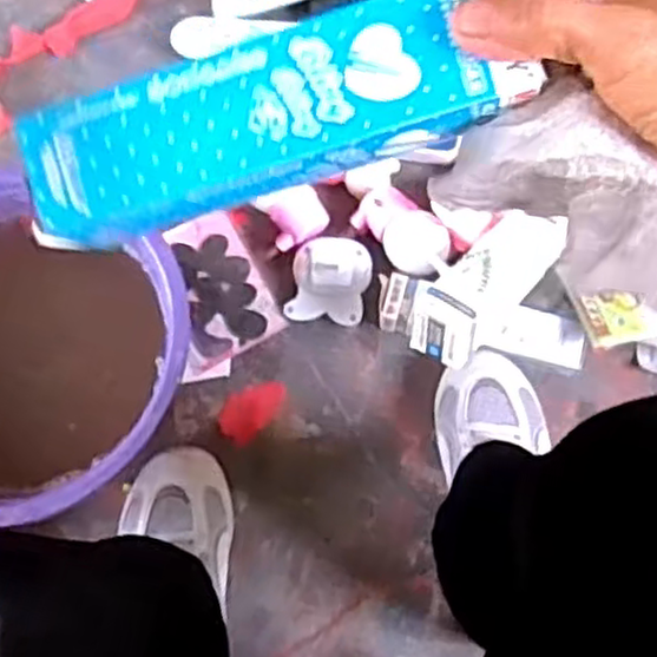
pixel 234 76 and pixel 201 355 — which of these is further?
pixel 201 355

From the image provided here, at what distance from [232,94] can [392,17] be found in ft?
0.195

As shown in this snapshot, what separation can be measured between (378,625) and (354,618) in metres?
0.021

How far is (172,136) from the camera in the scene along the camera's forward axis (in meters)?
0.292

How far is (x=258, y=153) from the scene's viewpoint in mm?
288

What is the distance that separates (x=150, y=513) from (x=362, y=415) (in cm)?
20.3

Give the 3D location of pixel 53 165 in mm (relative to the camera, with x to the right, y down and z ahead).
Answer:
(-95, -57, 299)

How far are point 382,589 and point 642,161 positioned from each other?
0.561m

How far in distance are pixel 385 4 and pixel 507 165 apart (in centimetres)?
6.8

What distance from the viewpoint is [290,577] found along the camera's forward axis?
2.491 feet

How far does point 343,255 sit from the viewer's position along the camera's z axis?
2.561 ft

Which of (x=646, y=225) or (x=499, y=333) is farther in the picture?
(x=499, y=333)

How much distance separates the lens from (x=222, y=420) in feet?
2.586

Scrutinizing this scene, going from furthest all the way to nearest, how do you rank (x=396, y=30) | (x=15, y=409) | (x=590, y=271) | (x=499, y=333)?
1. (x=15, y=409)
2. (x=499, y=333)
3. (x=590, y=271)
4. (x=396, y=30)

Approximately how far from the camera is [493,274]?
0.746m

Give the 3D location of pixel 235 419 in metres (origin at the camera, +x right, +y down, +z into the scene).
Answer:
(-0.085, 0.083, 0.787)

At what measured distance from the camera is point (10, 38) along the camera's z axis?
2.852ft

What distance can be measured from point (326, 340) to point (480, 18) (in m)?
0.542

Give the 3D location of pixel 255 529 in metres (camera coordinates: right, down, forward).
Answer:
(-0.065, 0.179, 0.769)

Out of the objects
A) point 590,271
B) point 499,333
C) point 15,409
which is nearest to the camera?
point 590,271

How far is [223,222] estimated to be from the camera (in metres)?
0.822

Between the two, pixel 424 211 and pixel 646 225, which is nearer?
pixel 646 225

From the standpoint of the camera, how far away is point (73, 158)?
297 mm
